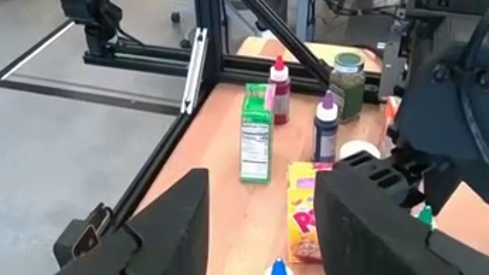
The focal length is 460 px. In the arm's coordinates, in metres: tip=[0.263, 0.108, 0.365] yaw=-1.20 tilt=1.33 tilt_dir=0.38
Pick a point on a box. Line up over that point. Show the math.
Box: pixel (302, 170)
Where the gripper would land: below the picture
Gap right in the picture ≈ 0.055 m
Gap up in the picture ≈ 0.283 m
Picture right, in the arm's axes = (cos(yaw), sin(yaw)) = (cos(-1.20), sin(-1.20)) = (0.362, -0.932)
Picture up, in the arm's axes = (-sin(yaw), cos(yaw)) = (0.932, 0.362)
Move = gap right * picture right + gap up * picture up = 0.055 * (0.362, -0.932) + 0.283 * (0.932, 0.362) = (0.284, 0.051) m
New position = tip + move = (0.263, 0.108) + (0.284, 0.051) = (0.547, 0.159) m
Length of the move = sqrt(0.284^2 + 0.051^2) = 0.289 m
Lined up to begin with (within 0.02 m)? 0.289 >= 0.02, so no
